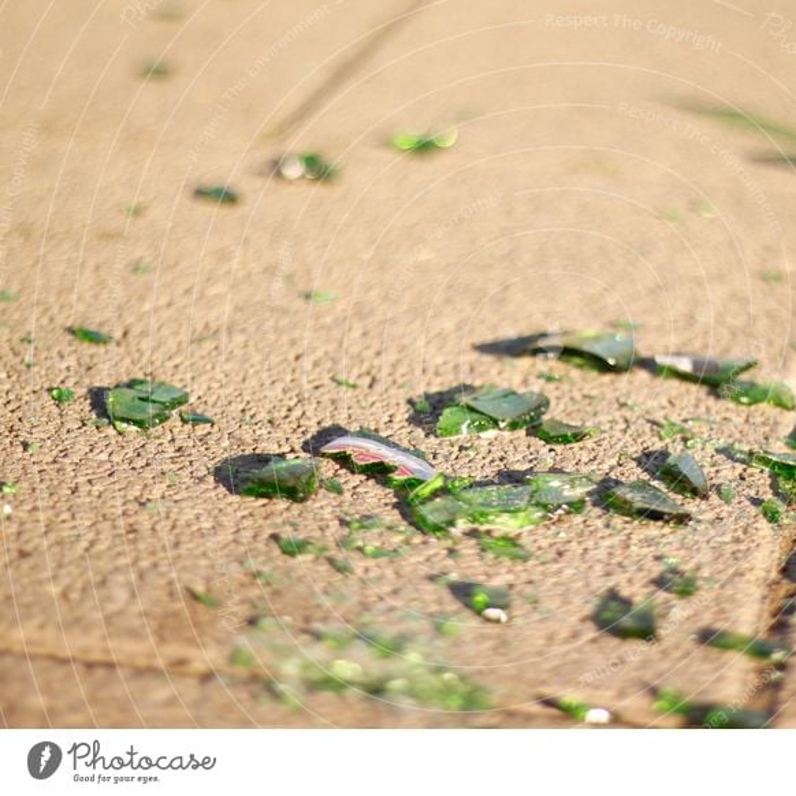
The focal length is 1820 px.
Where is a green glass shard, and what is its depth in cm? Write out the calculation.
Position in the image: (707, 713)
Opposite edges: (654, 702), (767, 724)
Apparent size = √((767 − 654)² + (724 − 702)²) = 115 px
Actual size ≈ 2.2 cm
Depth = focal length × actual size ÷ apparent size = 1820 × 2.2 ÷ 115 = 34.8 cm
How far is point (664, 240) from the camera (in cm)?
50.3
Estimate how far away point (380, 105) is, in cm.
55.9
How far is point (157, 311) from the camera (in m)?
0.449
